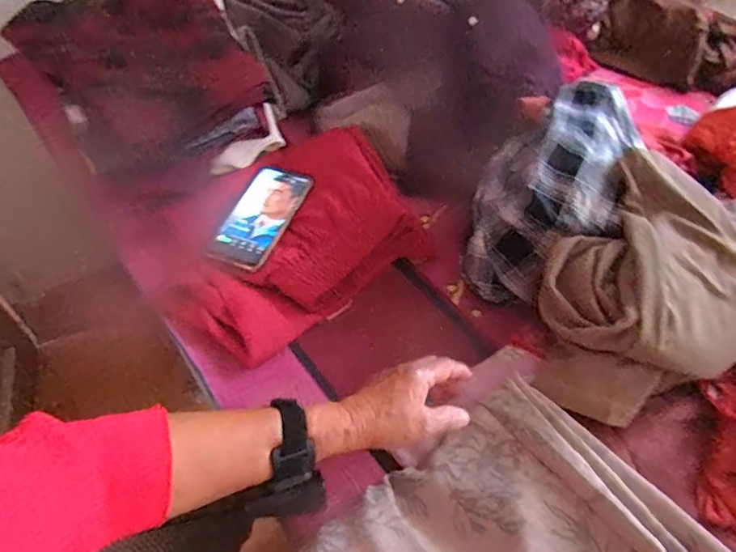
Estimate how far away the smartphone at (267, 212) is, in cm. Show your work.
Edge pixels: (288, 171), (229, 264)
Real size parallel to the image plane ≈ 13.9 cm
Apparent size = sqrt((288 - 229)^2 + (264 - 171)^2) = 110 px
Focal length ≈ 500 px
Depth = focal length * real size / apparent size = 500 * 13.9 / 110 = 63.2 cm
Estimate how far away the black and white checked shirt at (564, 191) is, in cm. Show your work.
Edge pixels: (465, 280), (631, 119)
Real size parallel to the image plane ≈ 28.2 cm
Apparent size = sqrt((631 - 465)^2 + (280 - 119)^2) = 231 px
Depth = focal length * real size / apparent size = 500 * 28.2 / 231 = 61.0 cm
